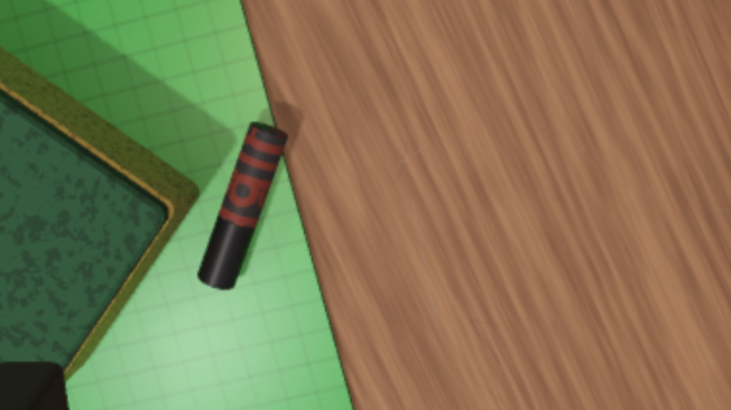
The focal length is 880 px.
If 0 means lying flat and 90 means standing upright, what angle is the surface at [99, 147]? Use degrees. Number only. 89
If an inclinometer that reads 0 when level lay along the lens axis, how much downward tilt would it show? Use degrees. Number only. 77
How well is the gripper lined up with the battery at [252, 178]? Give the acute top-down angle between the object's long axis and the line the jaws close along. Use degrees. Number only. 69
